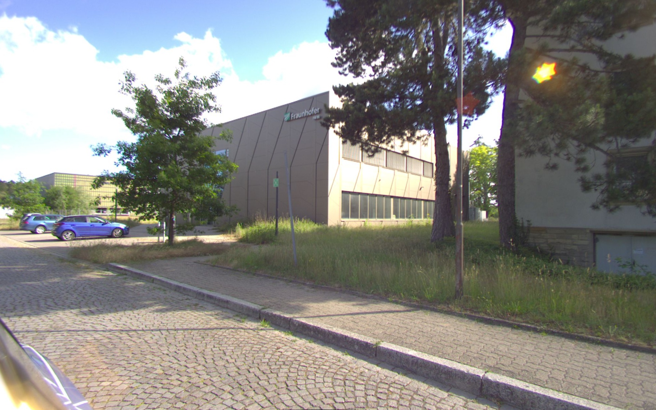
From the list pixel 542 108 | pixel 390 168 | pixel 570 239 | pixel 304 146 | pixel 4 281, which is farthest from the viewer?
pixel 390 168

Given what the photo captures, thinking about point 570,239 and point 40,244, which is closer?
point 570,239

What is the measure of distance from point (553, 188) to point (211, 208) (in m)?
15.1

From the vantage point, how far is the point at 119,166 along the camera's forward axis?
42.3ft

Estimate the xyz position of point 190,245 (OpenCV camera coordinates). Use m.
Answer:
(-5.19, 1.61, 13.41)

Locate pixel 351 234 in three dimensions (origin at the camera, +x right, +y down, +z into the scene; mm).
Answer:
(1591, 1643, 19085)

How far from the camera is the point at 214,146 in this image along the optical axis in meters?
12.9

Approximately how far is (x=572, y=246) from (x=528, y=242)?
5.53ft

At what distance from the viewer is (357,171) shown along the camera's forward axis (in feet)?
88.0

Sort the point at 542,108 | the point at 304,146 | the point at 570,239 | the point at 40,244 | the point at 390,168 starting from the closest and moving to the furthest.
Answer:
the point at 542,108
the point at 570,239
the point at 40,244
the point at 304,146
the point at 390,168

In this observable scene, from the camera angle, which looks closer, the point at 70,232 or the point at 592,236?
the point at 592,236

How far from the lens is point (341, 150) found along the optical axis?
25.0 metres

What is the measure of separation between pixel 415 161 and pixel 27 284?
32.2 m

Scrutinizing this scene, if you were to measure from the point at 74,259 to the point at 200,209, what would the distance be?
4.71m

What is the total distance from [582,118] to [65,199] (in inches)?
3164

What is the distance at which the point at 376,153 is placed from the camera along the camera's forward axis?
11298mm

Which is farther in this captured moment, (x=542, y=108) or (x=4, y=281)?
(x=4, y=281)

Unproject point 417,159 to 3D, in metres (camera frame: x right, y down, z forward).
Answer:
(9.70, -4.45, 35.03)

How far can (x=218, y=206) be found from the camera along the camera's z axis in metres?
13.8

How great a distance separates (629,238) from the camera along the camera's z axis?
1390 centimetres

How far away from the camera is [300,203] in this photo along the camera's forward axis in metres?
25.9

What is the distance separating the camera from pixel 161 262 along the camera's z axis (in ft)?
33.7

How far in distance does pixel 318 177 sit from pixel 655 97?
63.2 feet
